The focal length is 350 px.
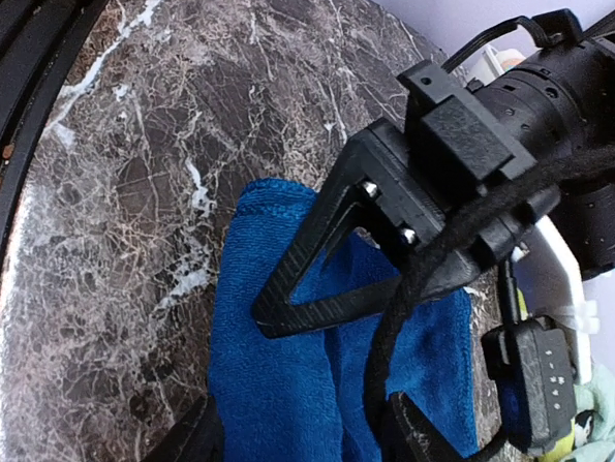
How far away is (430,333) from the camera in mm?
204

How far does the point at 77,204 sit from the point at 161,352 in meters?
0.07

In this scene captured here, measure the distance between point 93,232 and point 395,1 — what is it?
1.839 feet

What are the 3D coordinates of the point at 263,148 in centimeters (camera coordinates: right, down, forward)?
(-2.6, -4.8, 20.3)

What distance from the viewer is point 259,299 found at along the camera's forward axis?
0.13 metres

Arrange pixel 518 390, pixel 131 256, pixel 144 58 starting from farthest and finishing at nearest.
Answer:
pixel 144 58, pixel 131 256, pixel 518 390

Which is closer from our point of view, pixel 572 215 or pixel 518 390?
pixel 518 390

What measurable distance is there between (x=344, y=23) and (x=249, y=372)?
366mm

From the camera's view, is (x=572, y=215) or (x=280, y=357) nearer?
(x=280, y=357)

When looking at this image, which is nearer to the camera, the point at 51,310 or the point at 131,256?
the point at 51,310

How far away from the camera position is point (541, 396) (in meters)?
0.10

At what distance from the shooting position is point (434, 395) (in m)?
0.19

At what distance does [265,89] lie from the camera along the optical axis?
0.22 metres

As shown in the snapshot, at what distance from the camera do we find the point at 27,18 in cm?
13.7

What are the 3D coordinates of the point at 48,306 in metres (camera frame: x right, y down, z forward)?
(-0.100, 0.029, 0.109)

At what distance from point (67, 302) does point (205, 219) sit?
0.07m

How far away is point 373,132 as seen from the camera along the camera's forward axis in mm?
125

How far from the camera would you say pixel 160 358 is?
128mm

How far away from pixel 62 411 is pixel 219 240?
104mm

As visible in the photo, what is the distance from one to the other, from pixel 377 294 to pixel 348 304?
11mm

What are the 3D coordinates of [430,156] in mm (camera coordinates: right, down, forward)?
(40, -24, 108)

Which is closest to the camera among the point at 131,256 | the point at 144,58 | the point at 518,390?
the point at 518,390

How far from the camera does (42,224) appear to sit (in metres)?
0.12
